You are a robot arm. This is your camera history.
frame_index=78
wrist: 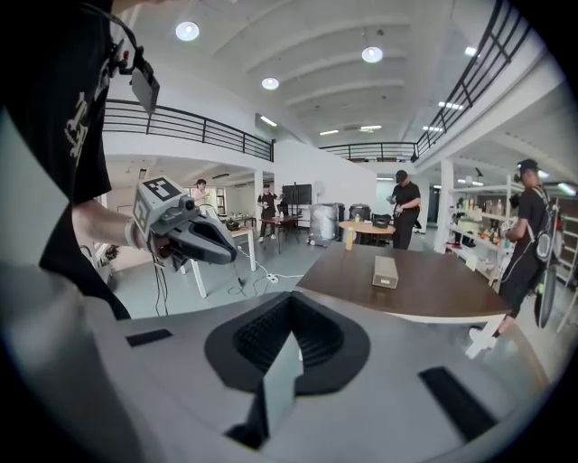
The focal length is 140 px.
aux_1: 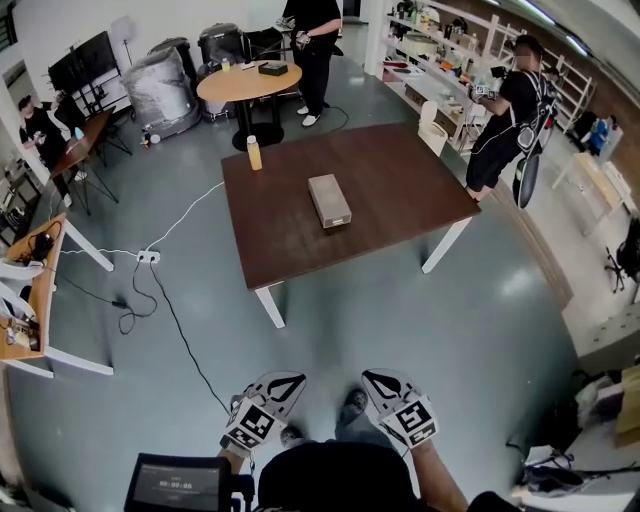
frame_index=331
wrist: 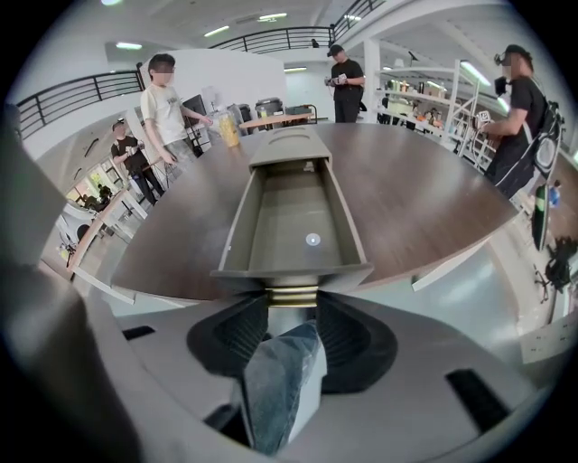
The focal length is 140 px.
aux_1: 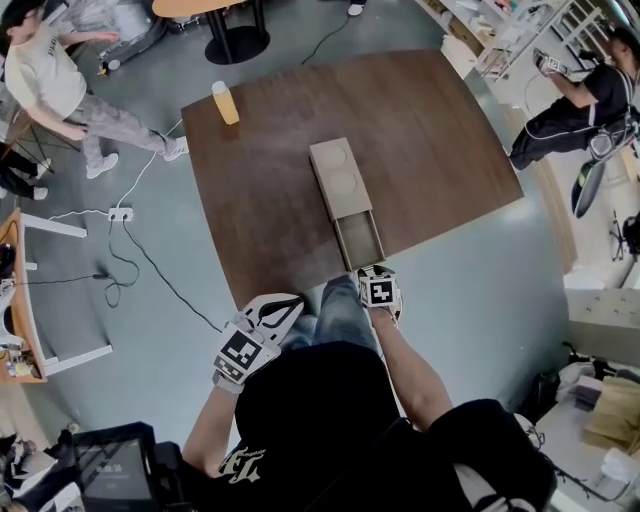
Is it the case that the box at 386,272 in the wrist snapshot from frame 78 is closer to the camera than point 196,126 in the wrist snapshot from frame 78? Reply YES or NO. YES.
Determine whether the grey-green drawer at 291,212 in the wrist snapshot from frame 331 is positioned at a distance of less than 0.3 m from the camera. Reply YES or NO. YES.
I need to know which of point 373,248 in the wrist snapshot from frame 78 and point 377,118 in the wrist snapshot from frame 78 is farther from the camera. Point 377,118 in the wrist snapshot from frame 78.
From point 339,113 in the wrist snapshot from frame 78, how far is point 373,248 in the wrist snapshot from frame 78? Approximately 7.71 m.
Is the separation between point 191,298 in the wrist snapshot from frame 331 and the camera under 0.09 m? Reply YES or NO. NO.
